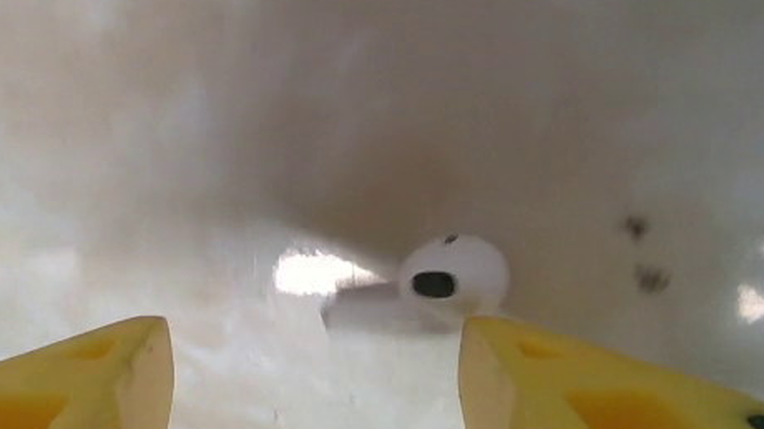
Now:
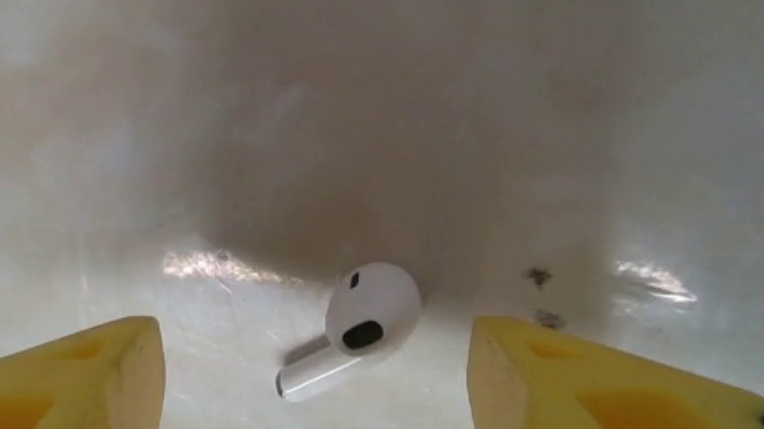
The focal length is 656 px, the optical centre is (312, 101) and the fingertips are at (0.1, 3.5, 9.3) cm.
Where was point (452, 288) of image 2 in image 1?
[541, 244]
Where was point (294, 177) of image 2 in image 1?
[367, 126]
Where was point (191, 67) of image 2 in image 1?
[257, 20]
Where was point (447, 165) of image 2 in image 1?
[527, 105]
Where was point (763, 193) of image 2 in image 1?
out of view
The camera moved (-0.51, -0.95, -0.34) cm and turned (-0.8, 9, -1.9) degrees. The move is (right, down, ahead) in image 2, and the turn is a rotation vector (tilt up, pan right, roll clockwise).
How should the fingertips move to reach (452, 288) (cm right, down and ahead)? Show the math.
In image 1: (541, 244)
Lens distortion: small
Corrected for the turn = (541, 244) rotated by (0.8, -9, 1.9) degrees = (426, 234)
Parallax in y = 234 - 288 = -54 px
Pixels from centre = 234 - 101 = 133 px
Depth = (focal length * move down - pixels from centre * move ahead) / parallax = (656 * (-0.95) - 133 * (-0.34)) / (-54) = (-623.2 - (-45.22)) / (-54) = -577.98 / (-54) = 10.7 cm
Right of the camera = (x - centre x) * depth / focal length = (452 - 312) * 10.7 / 656 = 2.3 cm
Down from the camera = (y - centre y) * depth / focal length = (288 - 101) * 10.7 / 656 = 3.1 cm
From the fingertips = (right, down, depth) - fingertips = (2.3, 3.1, 10.7) - (0.1, 3.5, 9.3) = (2.2, -0.4, 1.4) cm
Would the fingertips close on that exact spot? maybe
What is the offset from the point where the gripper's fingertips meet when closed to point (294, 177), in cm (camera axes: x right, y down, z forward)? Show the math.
In image 1: (367, 126)
Lens distortion: small
Corrected for the turn = (367, 126) rotated by (0.8, -9, 1.9) degrees = (263, 117)
Parallax in y = 117 - 177 = -60 px
Pixels from centre = 117 - 101 = 16 px
Depth = (focal length * move down - pixels from centre * move ahead) / parallax = (656 * (-0.95) - 16 * (-0.34)) / (-60) = (-623.2 - (-5.44)) / (-60) = -617.76 / (-60) = 10.3 cm
Right of the camera = (x - centre x) * depth / focal length = (294 - 312) * 10.3 / 656 = -0.3 cm
Down from the camera = (y - centre y) * depth / focal length = (177 - 101) * 10.3 / 656 = 1.2 cm
From the fingertips = (right, down, depth) - fingertips = (-0.3, 1.2, 10.3) - (0.1, 3.5, 9.3) = (-0.4, -2.3, 1.0) cm
Would the fingertips close on that exact spot? no
